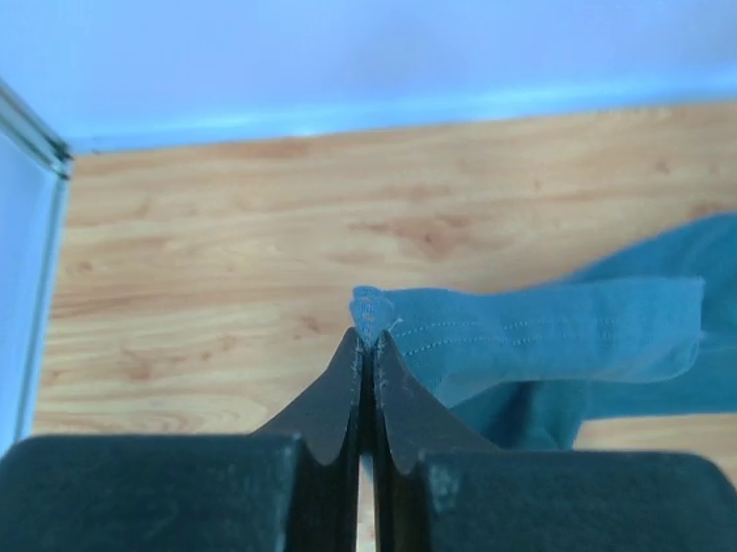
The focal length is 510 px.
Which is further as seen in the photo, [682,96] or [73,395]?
[682,96]

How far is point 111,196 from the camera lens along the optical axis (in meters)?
0.61

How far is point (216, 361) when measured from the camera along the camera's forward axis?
0.53 m

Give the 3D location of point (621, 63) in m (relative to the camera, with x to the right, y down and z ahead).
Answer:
(0.294, -0.248, 0.587)

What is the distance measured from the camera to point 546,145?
604mm

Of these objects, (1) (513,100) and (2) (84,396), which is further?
(1) (513,100)

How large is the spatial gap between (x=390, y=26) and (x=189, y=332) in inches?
15.06

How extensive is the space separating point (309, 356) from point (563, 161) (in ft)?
1.21

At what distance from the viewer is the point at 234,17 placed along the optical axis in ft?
1.65

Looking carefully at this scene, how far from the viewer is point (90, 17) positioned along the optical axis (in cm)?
49.0

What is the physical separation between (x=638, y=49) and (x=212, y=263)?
537mm

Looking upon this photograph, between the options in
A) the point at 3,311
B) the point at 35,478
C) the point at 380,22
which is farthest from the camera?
the point at 3,311

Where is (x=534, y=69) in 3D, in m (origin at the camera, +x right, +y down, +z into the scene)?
(0.194, -0.240, 0.590)

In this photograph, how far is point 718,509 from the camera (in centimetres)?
3.0

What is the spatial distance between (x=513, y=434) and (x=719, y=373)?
20.4 cm

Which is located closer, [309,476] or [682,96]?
[309,476]

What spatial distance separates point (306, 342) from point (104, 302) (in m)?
0.23

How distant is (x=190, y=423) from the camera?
50.9cm

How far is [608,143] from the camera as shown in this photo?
1.974 feet

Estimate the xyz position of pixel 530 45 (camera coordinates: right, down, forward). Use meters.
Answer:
(0.178, -0.254, 0.556)

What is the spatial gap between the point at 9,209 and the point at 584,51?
2.229ft

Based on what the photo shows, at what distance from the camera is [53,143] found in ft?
2.11

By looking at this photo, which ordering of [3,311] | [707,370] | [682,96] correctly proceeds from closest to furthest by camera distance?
[707,370]
[3,311]
[682,96]
